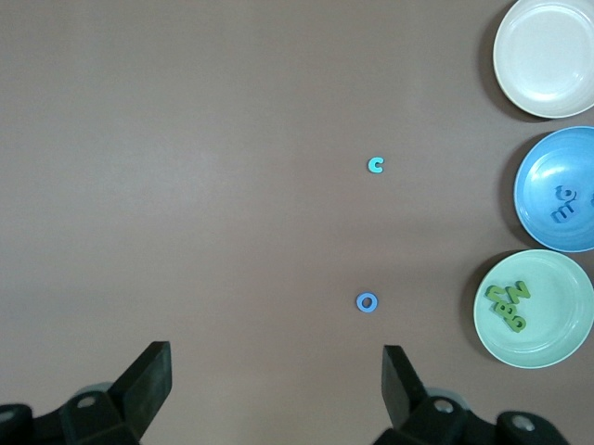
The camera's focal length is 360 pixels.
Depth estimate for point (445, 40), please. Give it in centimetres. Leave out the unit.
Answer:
56.2
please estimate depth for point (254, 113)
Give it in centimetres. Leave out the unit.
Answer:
56.9
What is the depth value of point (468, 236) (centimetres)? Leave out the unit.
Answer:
59.0
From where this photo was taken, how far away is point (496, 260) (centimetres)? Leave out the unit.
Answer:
59.4
